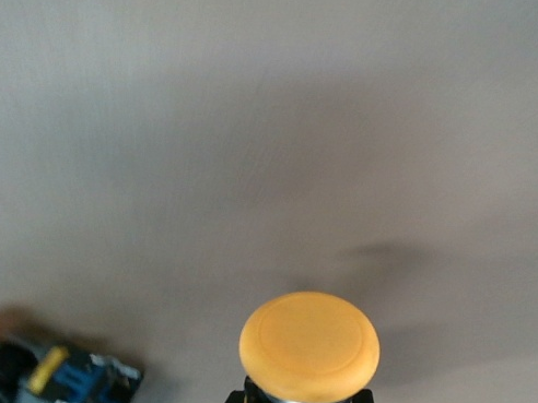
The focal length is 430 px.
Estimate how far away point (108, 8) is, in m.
0.126
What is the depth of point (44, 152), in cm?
15.0
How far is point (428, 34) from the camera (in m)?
0.123
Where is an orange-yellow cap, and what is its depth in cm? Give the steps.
Location: (308, 351)
Edges: (240, 357), (377, 340)
Apparent size = √((377 − 240)² + (357 − 340)²) = 138 px
Actual size ≈ 4.0 cm
Depth = focal length × actual size / apparent size = 430 × 4.0 / 138 = 12.5 cm
